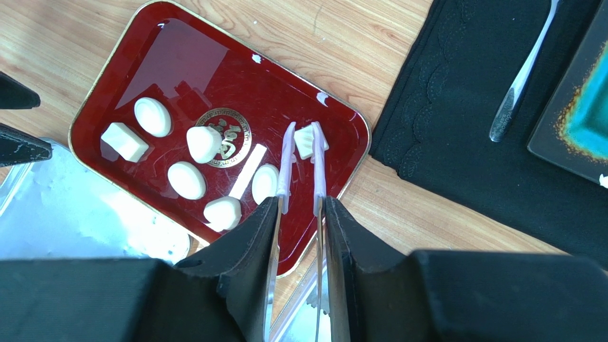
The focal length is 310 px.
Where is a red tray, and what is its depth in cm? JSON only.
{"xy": [180, 63], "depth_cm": 28.6}
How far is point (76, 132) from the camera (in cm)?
27.6
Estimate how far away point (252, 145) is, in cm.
28.1
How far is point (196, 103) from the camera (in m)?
0.28
